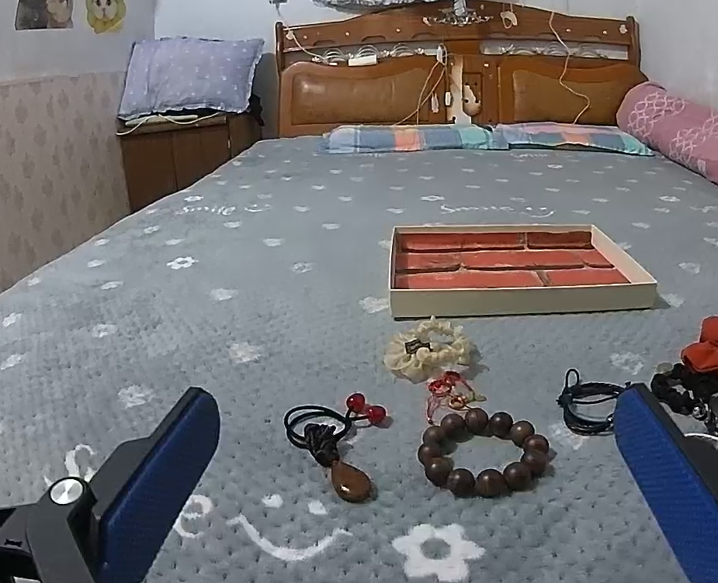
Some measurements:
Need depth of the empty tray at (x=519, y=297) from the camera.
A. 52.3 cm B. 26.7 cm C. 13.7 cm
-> A
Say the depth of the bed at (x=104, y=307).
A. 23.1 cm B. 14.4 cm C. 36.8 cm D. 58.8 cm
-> D
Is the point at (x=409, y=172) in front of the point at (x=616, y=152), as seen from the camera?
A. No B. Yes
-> B
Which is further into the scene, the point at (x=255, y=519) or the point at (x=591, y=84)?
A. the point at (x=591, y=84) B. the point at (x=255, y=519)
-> A
